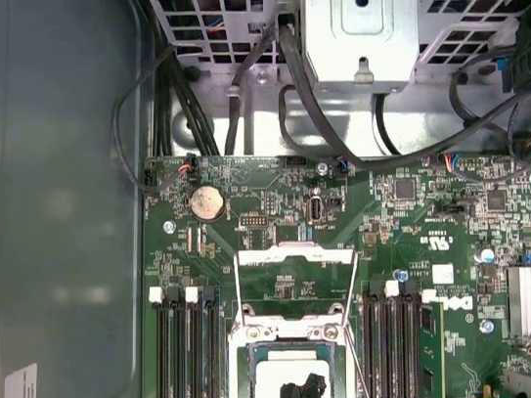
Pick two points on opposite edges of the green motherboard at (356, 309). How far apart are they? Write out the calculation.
Physical span ≈ 22.5 cm
Edges: (143, 302), (507, 315)
Span in pixels = √((507 − 143)² + (315 − 302)²) = 364 px
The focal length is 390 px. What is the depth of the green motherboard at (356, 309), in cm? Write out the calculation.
Distance = focal length × physical span ÷ span in pixels = 390 × 22.5 ÷ 364 = 24.1 cm
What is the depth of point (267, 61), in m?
0.249
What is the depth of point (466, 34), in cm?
22.0
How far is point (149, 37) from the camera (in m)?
0.242
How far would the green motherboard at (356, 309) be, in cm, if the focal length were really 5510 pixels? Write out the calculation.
Distance = focal length × physical span ÷ span in pixels = 5510 × 22.5 ÷ 364 = 340.6 cm
